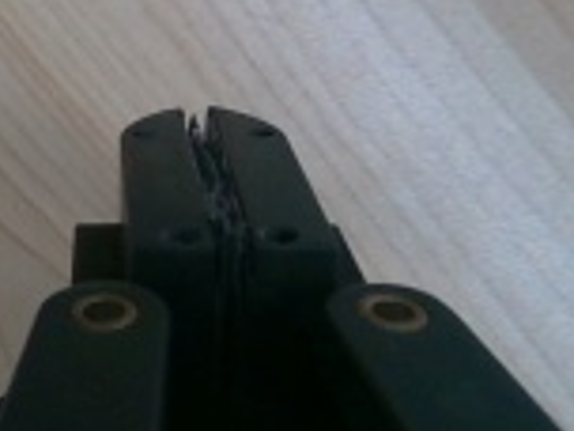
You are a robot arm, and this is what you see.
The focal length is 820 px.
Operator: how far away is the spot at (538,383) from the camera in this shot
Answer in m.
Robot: 0.180 m
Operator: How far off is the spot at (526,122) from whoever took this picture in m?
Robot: 0.178 m
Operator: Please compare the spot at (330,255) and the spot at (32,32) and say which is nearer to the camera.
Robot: the spot at (330,255)
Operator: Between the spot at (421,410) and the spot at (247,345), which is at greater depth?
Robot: the spot at (247,345)
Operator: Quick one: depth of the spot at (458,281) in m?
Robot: 0.177 m
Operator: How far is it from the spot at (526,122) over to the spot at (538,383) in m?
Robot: 0.052 m
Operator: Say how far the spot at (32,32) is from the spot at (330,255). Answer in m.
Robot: 0.109 m
